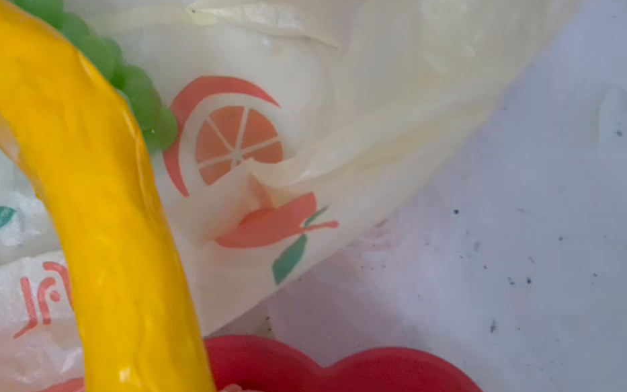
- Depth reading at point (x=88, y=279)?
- The camera is 7.3 cm from point (x=88, y=279).
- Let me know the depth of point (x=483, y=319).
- That's 26.6 cm.
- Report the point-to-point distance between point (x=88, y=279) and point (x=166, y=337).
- ~1.8 cm
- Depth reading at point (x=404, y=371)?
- Estimated at 18.8 cm.
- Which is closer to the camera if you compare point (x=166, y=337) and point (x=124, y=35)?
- Point (x=166, y=337) is in front.
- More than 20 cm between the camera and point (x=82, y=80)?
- No.
